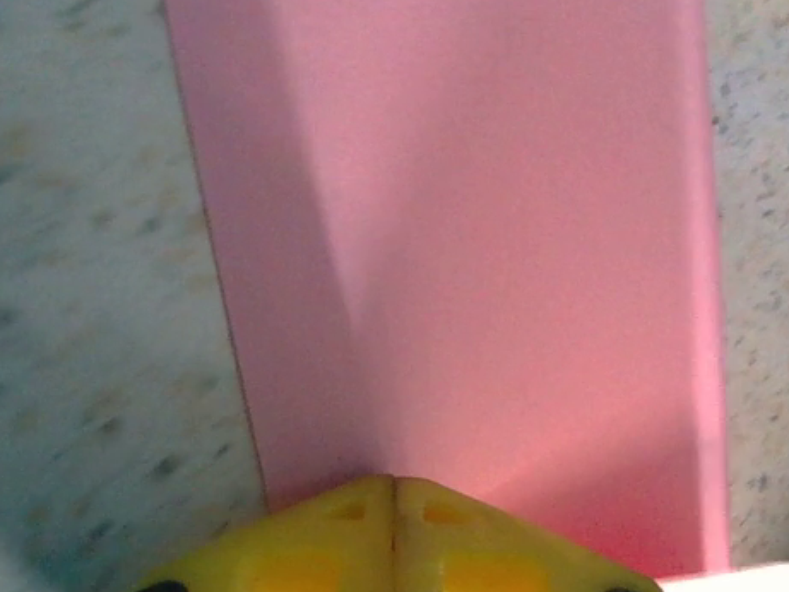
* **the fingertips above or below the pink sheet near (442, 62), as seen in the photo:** below
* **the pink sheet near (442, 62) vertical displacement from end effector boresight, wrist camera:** 5.7 centimetres up
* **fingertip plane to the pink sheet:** 2.8 centimetres
